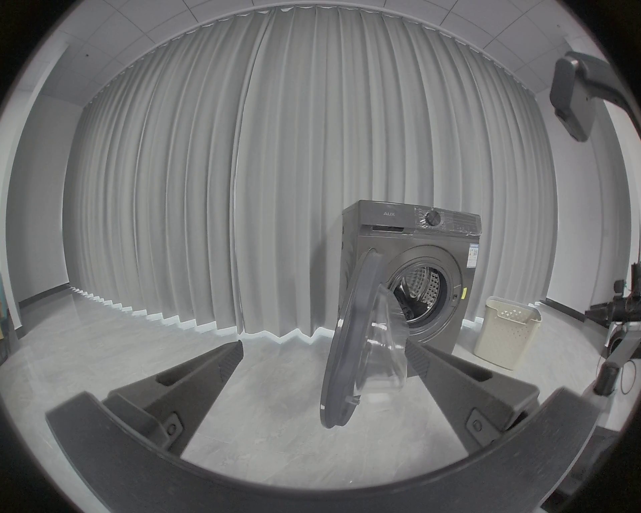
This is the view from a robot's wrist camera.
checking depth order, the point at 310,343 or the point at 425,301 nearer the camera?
Of the point at 310,343 and the point at 425,301, the lower depth value goes to the point at 425,301.
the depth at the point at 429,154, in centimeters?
The picture puts the point at 429,154 at a depth of 91.5 cm.
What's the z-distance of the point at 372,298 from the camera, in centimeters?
From the viewpoint of this photo, the point at 372,298 is 28.7 cm away.
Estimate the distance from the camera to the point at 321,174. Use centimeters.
The depth of the point at 321,174 is 100.2 cm.
